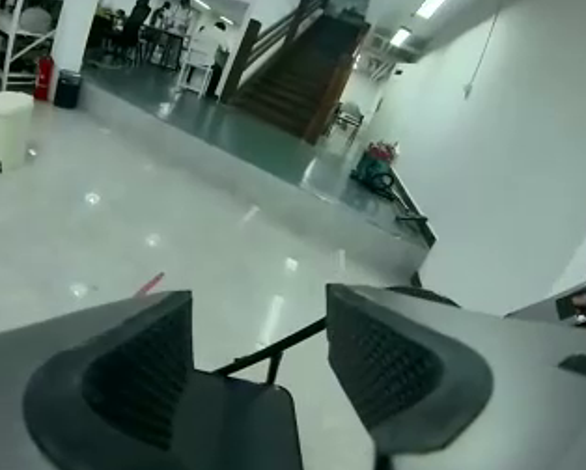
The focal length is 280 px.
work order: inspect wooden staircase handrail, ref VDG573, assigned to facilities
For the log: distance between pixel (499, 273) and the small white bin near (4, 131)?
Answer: Estimated: 8.6 feet.
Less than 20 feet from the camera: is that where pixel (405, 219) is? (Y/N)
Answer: Y.
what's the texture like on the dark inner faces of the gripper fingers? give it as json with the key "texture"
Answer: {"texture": "ridged"}
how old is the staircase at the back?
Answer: i can't tell the staircase's age from a photo.
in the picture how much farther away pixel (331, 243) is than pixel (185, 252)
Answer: Approximately 2.5 feet.
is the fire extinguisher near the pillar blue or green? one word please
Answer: red
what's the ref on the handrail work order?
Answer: it's VDG573
